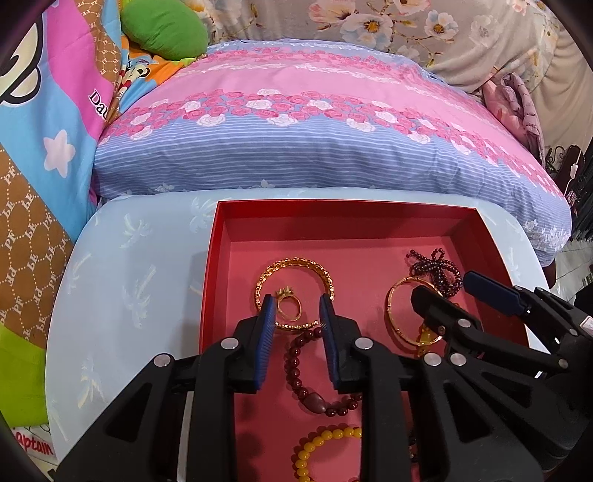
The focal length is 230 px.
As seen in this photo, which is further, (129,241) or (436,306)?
(129,241)

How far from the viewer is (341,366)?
0.227ft

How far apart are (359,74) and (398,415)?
64.1 cm

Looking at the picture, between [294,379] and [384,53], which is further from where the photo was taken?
[384,53]

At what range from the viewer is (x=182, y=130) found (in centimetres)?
23.7

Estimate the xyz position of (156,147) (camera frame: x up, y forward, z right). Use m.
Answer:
(0.117, 0.228, -0.174)

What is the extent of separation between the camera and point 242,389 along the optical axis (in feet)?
0.206

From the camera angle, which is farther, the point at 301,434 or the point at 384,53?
the point at 384,53

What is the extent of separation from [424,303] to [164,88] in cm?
54.5

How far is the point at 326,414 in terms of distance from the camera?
4.70 inches

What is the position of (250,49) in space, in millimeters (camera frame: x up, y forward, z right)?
(641, 556, -154)

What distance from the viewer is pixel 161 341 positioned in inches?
5.50

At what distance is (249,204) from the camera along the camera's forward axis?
15.8cm

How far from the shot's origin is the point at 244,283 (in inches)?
6.77

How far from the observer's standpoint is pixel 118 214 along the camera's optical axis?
0.678 ft

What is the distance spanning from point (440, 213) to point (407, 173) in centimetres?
11.0

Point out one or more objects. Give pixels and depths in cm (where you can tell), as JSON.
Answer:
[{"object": "open gold chain bangle", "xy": [295, 273]}, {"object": "small gold ring", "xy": [290, 309]}, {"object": "dark red bead bracelet", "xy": [308, 371]}, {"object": "red tray", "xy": [213, 282], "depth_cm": 13.3}]
